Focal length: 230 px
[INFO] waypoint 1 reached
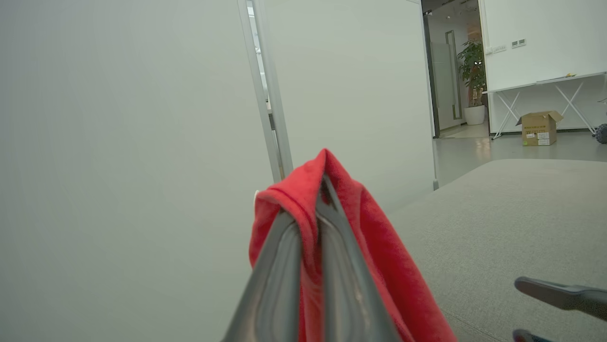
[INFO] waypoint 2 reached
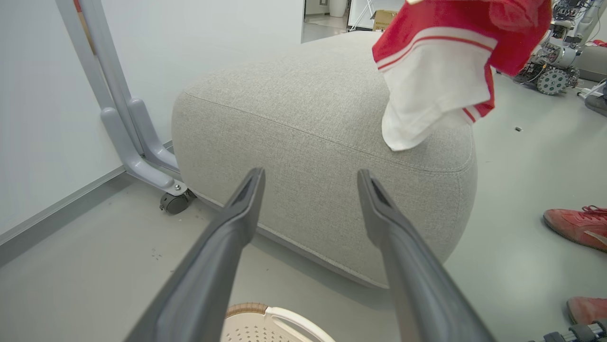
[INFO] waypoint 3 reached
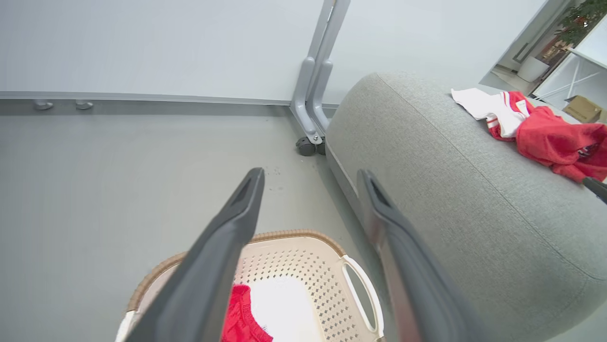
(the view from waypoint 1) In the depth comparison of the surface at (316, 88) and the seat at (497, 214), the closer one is the seat at (497, 214).
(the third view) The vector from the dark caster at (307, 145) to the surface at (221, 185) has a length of 1ft.
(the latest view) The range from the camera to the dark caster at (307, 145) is 2ft.
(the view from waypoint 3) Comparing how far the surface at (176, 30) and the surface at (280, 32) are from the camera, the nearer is the surface at (176, 30).
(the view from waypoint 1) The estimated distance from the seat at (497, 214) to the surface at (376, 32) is 3ft.
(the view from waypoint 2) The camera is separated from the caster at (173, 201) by 2ft.
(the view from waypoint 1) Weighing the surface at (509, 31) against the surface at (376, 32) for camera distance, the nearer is the surface at (376, 32).
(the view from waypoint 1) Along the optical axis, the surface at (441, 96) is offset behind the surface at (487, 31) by 4ft.
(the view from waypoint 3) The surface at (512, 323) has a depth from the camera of 1ft.
